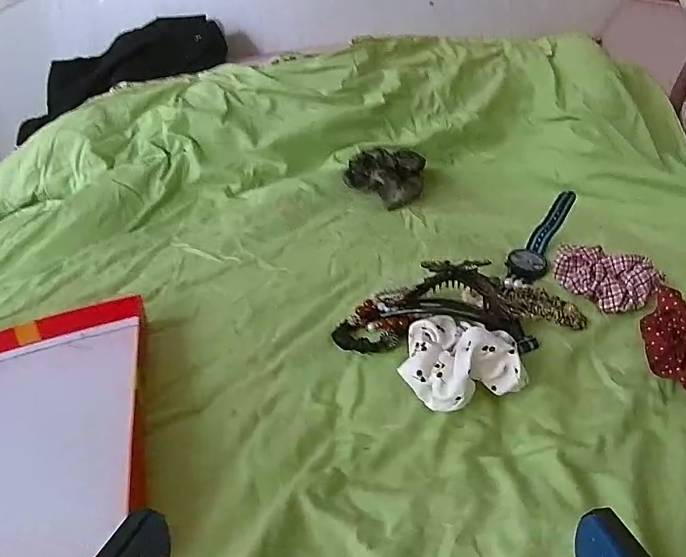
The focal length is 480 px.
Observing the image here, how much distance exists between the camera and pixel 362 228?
51.7 centimetres

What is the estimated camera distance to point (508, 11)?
0.86 meters

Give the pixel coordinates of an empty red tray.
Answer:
[126,414]

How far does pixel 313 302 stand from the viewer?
1.343ft

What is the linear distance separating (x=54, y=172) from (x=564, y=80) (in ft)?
2.59

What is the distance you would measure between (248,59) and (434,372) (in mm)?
834

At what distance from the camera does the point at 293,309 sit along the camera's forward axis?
0.40 metres

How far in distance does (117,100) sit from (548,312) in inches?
27.31

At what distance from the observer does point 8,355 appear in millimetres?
382

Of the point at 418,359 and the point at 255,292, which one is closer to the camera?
the point at 418,359

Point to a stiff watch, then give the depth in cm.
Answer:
[543,239], 45.6 cm

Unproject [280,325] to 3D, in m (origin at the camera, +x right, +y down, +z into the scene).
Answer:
(-0.050, 0.037, 0.386)

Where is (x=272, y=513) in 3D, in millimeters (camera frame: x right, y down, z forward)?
(-39, 120, 226)

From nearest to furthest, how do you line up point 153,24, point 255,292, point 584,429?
point 584,429 < point 255,292 < point 153,24

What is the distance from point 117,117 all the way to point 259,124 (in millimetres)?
243

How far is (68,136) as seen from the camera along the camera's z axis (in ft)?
2.13

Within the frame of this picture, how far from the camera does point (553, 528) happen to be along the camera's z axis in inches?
7.76

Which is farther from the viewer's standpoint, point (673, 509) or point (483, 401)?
point (483, 401)

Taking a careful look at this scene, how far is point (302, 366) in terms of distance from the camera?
1.116 feet
